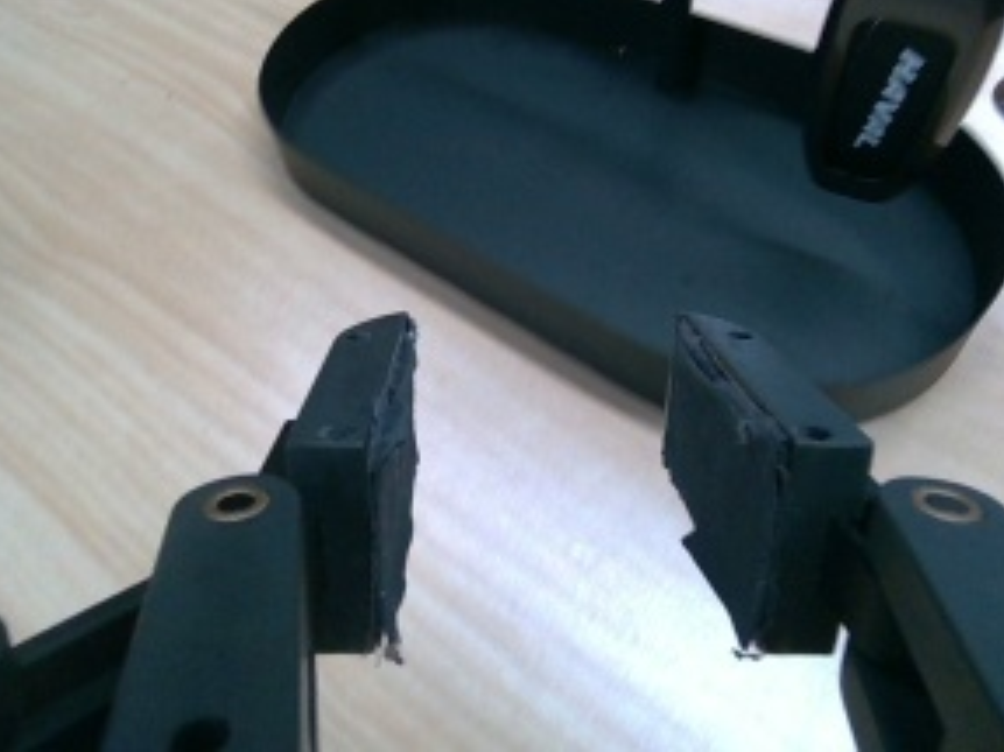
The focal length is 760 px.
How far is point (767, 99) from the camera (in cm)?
31.3
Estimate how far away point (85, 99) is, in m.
0.373
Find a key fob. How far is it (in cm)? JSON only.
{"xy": [914, 26], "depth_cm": 18.5}
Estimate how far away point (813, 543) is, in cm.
7.4
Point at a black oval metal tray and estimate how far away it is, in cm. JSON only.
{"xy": [606, 197], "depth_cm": 29.8}
